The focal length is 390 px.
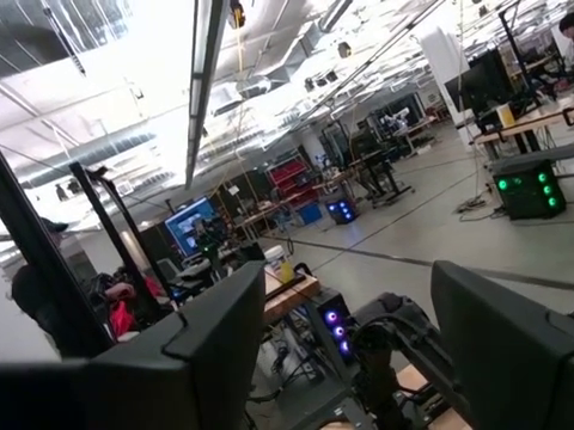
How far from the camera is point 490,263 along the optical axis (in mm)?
3046

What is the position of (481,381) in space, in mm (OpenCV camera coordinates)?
(41, 35, 79)

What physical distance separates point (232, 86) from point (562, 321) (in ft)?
18.64

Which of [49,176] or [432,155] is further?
[432,155]

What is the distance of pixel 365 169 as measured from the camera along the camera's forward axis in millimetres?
5856

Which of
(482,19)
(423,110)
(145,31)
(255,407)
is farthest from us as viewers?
(423,110)

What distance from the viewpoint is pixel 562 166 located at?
344.9 cm

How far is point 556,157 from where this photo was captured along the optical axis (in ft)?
10.33

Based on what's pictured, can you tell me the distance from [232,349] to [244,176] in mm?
5639

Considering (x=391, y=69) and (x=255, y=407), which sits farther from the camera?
(x=391, y=69)

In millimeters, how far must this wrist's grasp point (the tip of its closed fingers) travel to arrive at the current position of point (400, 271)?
3876

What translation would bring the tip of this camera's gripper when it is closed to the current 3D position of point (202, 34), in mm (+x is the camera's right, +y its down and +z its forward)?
(-524, -1114, 2265)

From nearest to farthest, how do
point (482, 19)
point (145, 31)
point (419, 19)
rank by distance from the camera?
point (145, 31), point (482, 19), point (419, 19)

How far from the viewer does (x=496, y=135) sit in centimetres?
331.3

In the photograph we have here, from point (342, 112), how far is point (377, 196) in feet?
4.91

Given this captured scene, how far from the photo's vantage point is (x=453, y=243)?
3.81 meters

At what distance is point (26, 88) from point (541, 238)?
4.47 metres

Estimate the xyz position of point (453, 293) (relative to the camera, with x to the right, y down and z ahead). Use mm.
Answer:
(40, 19, 90)

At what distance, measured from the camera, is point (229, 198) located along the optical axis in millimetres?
5610

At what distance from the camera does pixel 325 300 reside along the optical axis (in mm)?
2735

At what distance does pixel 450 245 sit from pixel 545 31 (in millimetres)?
2174

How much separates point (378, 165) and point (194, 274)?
3.52 m

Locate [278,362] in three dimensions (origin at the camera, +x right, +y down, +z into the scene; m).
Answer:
(-0.057, 1.027, 2.716)

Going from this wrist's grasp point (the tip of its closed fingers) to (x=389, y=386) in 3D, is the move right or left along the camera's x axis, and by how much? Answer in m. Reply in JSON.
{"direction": "right", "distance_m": 0.165}

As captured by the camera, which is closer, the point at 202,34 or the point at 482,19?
the point at 202,34

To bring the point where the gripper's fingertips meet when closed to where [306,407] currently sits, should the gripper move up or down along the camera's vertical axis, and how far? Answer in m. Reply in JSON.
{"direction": "down", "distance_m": 1.016}

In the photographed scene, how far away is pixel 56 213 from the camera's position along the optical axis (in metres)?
4.74
